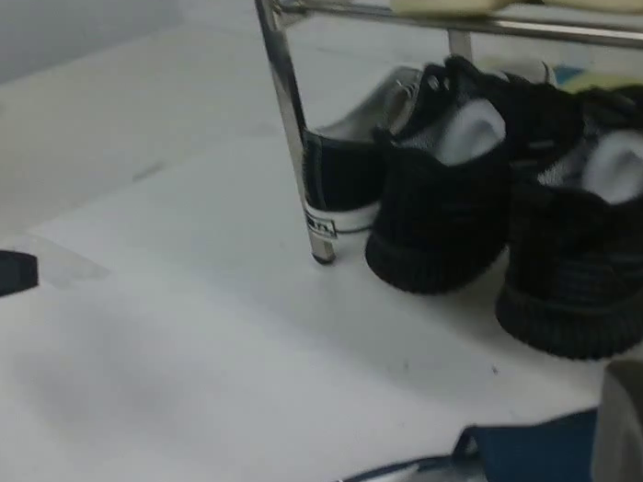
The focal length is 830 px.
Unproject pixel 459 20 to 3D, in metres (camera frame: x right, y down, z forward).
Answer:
(0.093, -0.149, 0.562)

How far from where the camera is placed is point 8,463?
1.953 feet

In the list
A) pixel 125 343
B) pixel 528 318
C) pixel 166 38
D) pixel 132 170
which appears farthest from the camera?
pixel 166 38

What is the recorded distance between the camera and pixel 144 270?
2.684 ft

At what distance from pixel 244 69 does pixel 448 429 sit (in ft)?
3.141

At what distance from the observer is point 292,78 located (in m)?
0.692

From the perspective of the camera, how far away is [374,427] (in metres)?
0.562

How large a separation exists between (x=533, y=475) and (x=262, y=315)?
0.346m

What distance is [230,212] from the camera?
0.902m

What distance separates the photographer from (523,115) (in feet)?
1.882

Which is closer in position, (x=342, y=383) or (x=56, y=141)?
(x=342, y=383)

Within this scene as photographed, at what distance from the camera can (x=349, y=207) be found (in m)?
0.623

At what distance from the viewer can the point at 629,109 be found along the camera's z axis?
1.689ft

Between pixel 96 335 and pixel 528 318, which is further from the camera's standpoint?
pixel 96 335

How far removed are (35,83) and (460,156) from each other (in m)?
1.152

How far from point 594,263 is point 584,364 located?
0.146m

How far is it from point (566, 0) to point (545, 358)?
0.809 feet

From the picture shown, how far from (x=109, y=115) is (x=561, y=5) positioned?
2.977 feet

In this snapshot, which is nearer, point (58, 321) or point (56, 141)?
point (58, 321)

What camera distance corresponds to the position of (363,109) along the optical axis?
0.655 meters

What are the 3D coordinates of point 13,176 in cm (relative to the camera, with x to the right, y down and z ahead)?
(-41.2, -8.7, 112.1)

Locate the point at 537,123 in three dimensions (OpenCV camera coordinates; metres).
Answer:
(0.147, -0.080, 0.567)

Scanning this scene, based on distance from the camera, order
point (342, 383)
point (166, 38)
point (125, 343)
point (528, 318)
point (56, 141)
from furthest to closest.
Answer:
1. point (166, 38)
2. point (56, 141)
3. point (125, 343)
4. point (342, 383)
5. point (528, 318)
